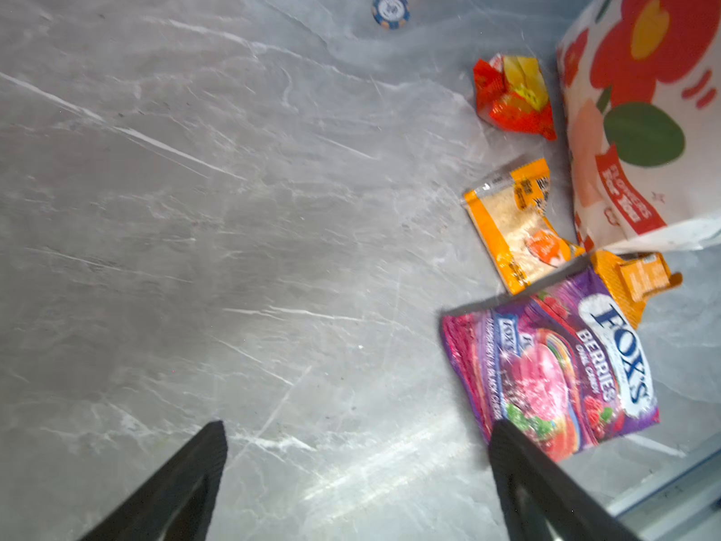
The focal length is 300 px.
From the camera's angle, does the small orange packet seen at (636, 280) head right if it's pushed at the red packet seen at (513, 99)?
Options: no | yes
no
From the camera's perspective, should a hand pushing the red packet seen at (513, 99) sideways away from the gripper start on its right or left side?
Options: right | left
left
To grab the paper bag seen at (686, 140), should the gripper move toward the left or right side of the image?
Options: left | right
right
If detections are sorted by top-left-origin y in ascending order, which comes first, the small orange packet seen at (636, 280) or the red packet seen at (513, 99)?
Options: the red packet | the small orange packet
the red packet
